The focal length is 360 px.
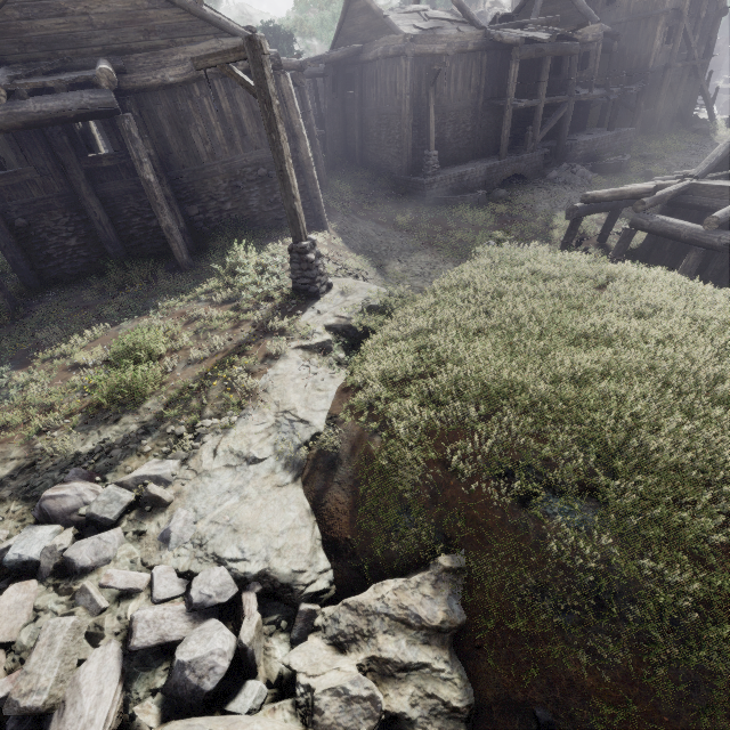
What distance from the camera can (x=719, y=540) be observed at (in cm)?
337

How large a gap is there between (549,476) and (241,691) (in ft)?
12.7

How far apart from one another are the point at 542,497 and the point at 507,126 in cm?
2220

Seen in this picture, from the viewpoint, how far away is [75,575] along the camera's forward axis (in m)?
3.98

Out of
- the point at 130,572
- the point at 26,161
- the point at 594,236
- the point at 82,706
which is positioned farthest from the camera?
the point at 594,236

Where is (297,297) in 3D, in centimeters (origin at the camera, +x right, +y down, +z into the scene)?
(-163, -163, 876)

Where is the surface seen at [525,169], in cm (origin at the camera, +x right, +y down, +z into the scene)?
(930, -1135, 2117)

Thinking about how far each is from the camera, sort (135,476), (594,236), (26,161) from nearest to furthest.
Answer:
1. (135,476)
2. (26,161)
3. (594,236)

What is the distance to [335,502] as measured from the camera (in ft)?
16.0

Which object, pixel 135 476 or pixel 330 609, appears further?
pixel 135 476

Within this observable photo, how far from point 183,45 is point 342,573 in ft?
46.4

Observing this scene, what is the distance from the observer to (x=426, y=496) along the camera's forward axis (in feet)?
14.5

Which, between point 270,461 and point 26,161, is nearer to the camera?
point 270,461

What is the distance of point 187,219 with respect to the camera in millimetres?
12523

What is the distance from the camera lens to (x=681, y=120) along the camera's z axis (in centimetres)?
3234

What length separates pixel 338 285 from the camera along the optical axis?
9.42 meters

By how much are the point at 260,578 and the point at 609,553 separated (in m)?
3.65

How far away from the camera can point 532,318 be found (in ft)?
18.7

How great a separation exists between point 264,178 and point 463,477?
495 inches

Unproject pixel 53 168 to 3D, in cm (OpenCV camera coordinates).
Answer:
(-901, -569, 1055)

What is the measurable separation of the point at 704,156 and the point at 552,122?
11.6 meters

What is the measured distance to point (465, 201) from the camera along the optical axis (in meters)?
18.9

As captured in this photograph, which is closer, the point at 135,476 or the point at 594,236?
the point at 135,476
